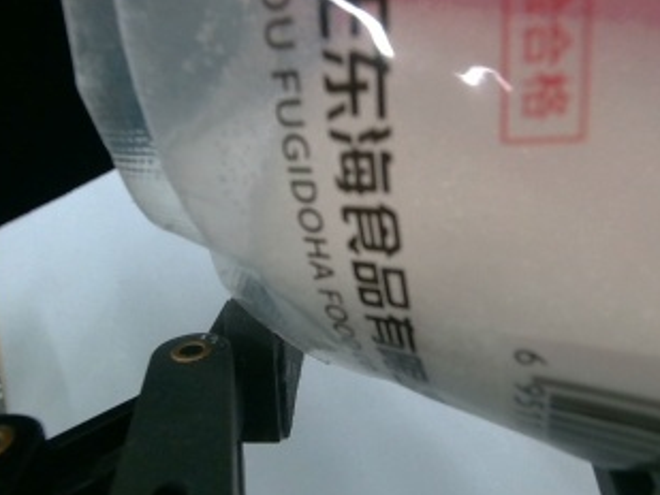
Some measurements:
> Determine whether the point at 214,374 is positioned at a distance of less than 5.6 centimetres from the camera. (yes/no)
no
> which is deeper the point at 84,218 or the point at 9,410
the point at 84,218
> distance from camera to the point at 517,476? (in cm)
16 centimetres
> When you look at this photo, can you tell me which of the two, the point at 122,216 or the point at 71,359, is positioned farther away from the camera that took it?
the point at 122,216
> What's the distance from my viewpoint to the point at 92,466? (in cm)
7 centimetres
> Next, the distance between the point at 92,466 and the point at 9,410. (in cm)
22 centimetres
